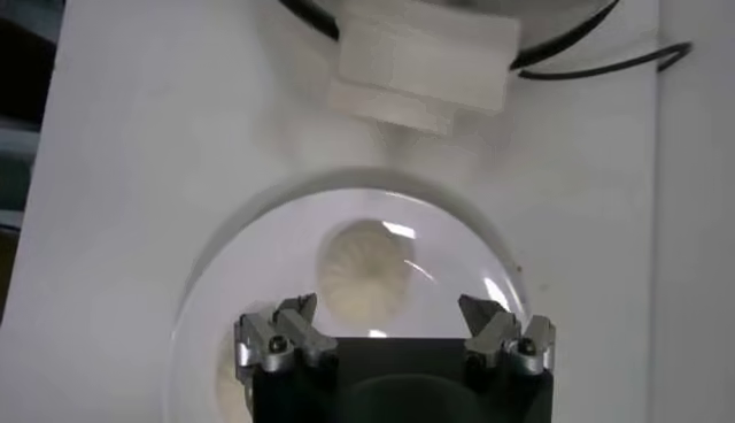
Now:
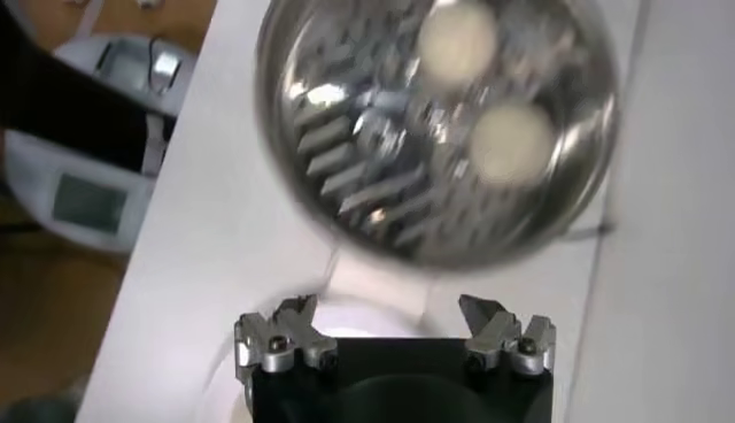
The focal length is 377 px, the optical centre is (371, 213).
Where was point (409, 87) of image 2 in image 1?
out of view
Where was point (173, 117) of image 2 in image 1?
hidden
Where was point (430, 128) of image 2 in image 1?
out of view
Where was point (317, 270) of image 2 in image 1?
[309, 159]
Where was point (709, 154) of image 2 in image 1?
out of view
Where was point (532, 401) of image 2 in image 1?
on the gripper
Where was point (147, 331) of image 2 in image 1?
[74, 276]
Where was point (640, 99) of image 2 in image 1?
out of view
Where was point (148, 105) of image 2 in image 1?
hidden
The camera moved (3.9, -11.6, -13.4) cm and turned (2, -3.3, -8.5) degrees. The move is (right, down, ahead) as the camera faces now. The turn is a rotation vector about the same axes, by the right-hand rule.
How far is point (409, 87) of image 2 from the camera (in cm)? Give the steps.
In image 1: out of view, so can't triangulate
Depth by eye ≈ 36.4 cm
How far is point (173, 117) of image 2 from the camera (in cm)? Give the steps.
In image 1: hidden, so can't triangulate
Depth by eye ≈ 99.8 cm
